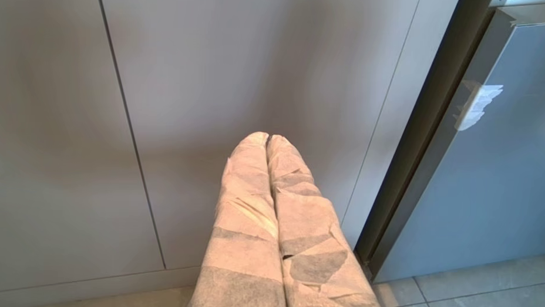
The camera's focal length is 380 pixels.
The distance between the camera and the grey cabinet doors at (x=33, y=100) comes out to 52.9 centimeters.
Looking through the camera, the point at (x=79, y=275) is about 87.0 centimeters away.
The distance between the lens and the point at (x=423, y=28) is 63.8 centimeters.
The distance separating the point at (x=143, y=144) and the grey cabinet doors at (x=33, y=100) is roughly 18.2 centimeters.
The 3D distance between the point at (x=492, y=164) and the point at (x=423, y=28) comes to 34.4 centimeters.
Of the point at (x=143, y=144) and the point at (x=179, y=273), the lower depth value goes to the point at (x=143, y=144).
